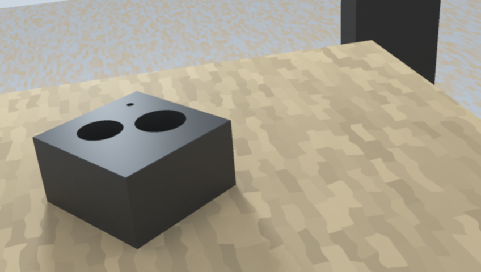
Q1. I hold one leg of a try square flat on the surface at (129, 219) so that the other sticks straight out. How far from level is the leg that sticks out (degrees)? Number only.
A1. 1

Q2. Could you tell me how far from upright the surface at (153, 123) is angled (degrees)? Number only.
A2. 0

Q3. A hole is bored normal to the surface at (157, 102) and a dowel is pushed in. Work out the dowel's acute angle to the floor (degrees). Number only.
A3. 90

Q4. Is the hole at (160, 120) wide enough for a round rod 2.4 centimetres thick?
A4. Yep

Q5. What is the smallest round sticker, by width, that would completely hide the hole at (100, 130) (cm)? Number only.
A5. 3.8

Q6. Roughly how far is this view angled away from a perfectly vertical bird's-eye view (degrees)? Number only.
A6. 63

